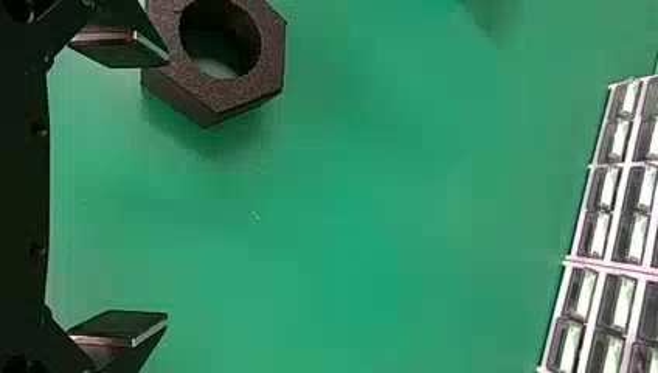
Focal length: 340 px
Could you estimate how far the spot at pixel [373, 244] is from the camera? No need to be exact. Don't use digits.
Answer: Thirty-three centimetres
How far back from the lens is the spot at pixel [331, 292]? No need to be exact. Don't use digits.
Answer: Thirty-one centimetres
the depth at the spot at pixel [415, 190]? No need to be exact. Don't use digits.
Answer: Thirty-six centimetres
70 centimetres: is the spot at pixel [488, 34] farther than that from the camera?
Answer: Nope
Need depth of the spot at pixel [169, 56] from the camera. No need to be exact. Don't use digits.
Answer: Nineteen centimetres
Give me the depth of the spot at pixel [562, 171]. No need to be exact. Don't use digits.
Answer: Fifty-two centimetres
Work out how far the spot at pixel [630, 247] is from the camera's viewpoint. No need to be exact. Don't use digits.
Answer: Forty-six centimetres
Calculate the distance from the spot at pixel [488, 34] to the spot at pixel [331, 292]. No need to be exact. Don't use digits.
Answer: Thirty-seven centimetres
